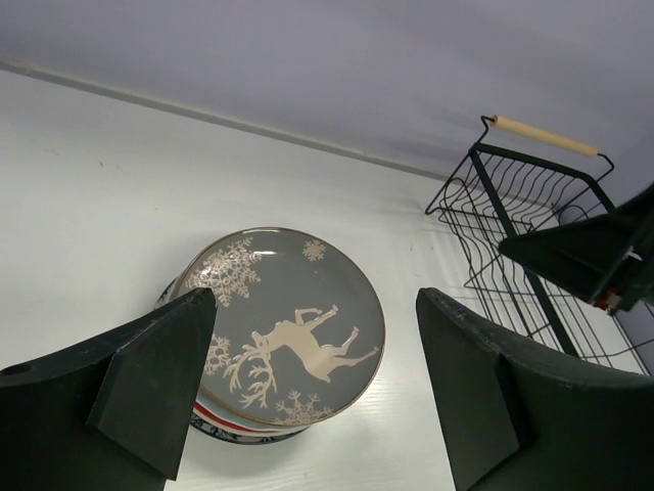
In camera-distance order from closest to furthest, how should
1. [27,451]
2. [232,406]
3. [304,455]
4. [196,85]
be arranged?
[27,451] < [232,406] < [304,455] < [196,85]

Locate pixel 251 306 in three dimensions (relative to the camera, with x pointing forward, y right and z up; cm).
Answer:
(38.7, -7.5, -5.3)

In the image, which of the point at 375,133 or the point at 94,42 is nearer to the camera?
the point at 94,42

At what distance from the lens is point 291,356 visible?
0.376 meters

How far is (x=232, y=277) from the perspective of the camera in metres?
0.396

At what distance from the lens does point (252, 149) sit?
62.2cm

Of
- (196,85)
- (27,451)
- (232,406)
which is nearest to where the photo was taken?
(27,451)

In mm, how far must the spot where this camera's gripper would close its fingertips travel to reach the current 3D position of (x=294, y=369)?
242

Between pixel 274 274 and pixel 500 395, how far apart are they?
353 millimetres

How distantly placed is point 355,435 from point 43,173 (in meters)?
0.457

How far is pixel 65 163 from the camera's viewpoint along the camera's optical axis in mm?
472

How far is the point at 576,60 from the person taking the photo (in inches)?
26.25

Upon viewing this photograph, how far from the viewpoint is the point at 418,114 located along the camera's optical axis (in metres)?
0.715

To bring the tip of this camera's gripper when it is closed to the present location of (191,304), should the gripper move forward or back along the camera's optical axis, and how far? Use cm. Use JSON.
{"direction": "back", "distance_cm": 2.3}

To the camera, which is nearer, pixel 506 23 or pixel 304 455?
pixel 304 455

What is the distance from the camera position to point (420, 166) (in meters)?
0.818

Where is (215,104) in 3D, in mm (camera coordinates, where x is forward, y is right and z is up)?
(647, -187, 238)

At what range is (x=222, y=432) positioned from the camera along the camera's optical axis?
0.364 metres

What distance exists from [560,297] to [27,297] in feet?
2.628

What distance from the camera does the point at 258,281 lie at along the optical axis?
0.406 m

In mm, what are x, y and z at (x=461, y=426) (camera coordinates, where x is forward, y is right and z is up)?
(102, 34, -45)

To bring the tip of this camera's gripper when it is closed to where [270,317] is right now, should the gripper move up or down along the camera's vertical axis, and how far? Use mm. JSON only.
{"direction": "down", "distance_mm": 48}

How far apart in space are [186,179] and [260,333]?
26.7cm

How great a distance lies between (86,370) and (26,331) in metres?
0.364

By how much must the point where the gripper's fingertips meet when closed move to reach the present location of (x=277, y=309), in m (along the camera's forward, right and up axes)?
(0.247, -0.046, -0.041)

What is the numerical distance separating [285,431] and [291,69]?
51.5cm

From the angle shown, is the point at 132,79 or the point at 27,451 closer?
the point at 27,451
